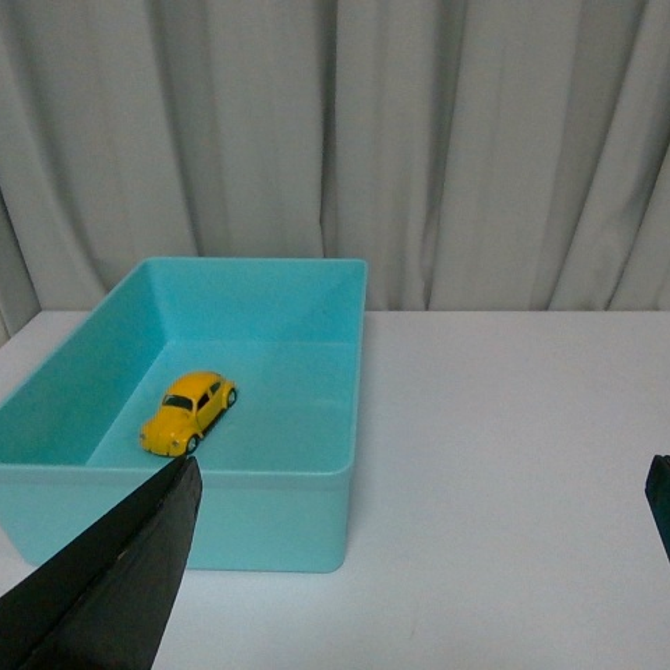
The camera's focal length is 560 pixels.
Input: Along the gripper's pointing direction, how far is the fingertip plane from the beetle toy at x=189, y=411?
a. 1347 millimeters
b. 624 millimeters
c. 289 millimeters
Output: c
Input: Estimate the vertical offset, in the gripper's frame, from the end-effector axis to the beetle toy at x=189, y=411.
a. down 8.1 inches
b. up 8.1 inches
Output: a
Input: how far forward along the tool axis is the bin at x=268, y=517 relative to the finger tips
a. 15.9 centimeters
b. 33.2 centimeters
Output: a
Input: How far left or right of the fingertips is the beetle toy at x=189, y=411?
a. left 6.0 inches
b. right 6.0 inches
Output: a
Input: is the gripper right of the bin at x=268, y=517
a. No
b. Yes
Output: b
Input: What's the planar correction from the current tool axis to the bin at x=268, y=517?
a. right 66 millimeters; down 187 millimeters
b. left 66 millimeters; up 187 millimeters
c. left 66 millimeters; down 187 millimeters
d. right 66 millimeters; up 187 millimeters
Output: c
